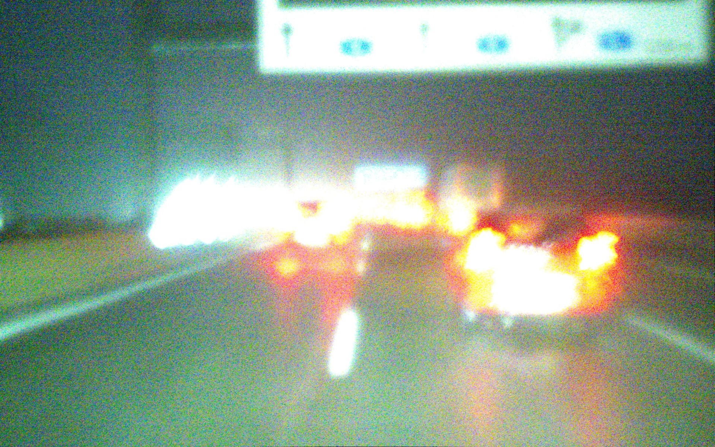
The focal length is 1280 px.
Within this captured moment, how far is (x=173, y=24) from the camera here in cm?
3681

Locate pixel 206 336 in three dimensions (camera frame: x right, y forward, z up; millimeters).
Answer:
(-1621, 13909, -1274)

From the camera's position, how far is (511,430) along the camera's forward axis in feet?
28.3

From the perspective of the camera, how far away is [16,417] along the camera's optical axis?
348 inches

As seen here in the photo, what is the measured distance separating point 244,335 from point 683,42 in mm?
25109

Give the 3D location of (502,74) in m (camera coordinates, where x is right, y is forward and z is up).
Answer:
(4.20, 36.34, 4.08)

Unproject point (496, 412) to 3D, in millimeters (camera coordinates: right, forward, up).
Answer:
(1032, 9325, -1406)

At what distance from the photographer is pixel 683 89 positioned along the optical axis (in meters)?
36.3

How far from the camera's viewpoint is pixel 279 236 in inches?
1370

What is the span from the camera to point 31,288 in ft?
62.2

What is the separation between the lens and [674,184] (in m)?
36.5

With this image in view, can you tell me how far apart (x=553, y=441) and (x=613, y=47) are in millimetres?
29272

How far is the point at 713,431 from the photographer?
860cm

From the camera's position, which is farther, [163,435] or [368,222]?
[368,222]

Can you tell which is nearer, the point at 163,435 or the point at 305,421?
the point at 163,435

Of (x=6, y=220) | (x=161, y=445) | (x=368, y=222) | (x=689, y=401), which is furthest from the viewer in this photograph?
(x=368, y=222)

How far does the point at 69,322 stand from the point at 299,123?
20806mm

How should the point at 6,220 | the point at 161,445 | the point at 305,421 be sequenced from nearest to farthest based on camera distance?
the point at 161,445 < the point at 305,421 < the point at 6,220

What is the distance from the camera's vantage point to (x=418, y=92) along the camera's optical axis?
36520 mm

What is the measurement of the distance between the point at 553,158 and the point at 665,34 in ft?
15.4

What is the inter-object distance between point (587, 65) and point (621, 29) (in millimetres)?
1382

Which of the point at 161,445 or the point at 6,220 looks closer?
the point at 161,445

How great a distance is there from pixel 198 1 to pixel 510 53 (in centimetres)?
901
